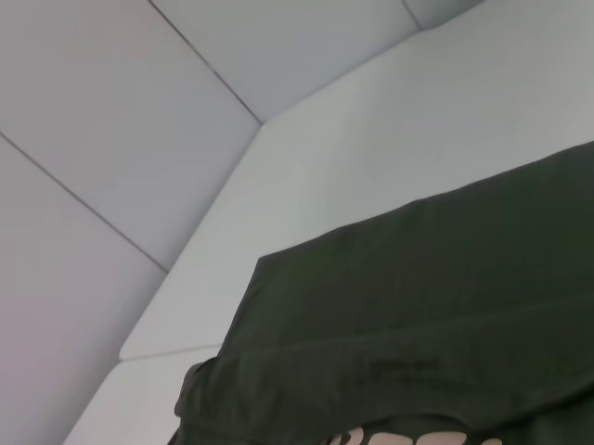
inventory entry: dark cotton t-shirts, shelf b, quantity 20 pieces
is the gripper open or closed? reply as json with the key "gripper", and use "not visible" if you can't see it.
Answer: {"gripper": "not visible"}
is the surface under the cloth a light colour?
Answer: yes, it's white
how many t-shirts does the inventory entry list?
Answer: the entry lists 20 pieces.
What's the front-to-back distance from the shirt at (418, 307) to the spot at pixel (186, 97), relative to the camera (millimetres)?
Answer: ~565 millimeters.
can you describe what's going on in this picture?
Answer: a dark, greenish-black piece of fabric, probably a garment, lies partly folded on a plain white surface. some pale printed shapes show on it at the bottom edge of the photo. light grey panels with thin seams run along the left side.
